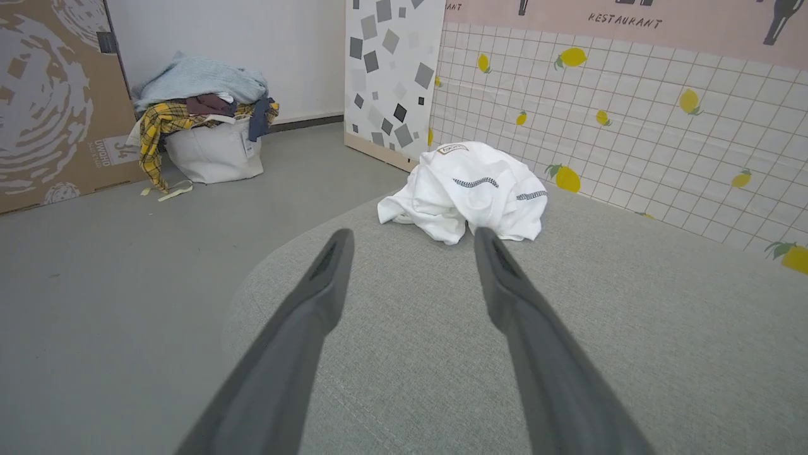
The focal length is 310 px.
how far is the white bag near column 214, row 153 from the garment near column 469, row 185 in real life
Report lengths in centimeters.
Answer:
112.6
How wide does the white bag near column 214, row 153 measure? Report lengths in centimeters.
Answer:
21.3
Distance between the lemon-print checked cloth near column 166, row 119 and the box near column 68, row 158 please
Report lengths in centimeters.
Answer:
37.9
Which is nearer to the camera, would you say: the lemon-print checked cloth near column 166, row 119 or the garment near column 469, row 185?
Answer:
garment
